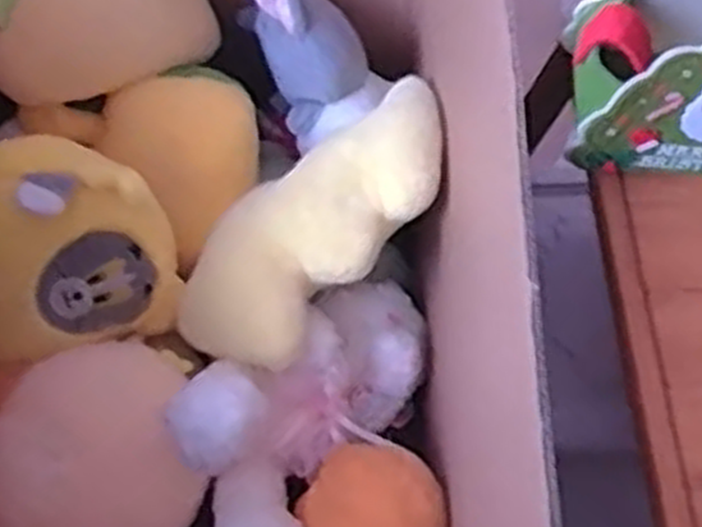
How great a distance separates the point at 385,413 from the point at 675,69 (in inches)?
15.31

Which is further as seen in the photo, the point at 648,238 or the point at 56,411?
the point at 56,411

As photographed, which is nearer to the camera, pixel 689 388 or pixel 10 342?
pixel 689 388

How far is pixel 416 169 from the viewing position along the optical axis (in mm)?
763

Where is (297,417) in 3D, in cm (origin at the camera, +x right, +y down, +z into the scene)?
(-4.2, 11.9, 76.2)

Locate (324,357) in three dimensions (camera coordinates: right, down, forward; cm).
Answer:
(-2.1, 7.2, 75.6)

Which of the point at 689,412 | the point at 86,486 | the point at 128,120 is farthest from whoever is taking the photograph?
the point at 128,120

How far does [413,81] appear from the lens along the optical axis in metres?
0.835

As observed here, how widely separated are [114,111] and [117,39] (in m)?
0.062

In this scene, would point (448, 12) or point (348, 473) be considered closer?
point (348, 473)

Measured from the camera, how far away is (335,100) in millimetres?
848

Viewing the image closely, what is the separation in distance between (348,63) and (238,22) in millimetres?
130

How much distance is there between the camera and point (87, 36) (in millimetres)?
779

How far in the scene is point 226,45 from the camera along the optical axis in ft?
3.012

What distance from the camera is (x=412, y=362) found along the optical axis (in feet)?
2.694

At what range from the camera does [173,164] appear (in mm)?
866

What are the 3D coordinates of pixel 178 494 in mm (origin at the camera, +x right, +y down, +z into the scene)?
(-131, 174, 744)

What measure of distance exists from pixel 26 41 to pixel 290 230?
255 millimetres

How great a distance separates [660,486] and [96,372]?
42.0 cm

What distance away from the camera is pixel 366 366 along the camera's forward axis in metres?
0.808

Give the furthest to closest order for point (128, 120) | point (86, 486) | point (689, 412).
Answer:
point (128, 120)
point (86, 486)
point (689, 412)

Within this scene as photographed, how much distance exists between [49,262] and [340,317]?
0.785 feet

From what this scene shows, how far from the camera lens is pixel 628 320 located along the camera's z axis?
0.594 meters
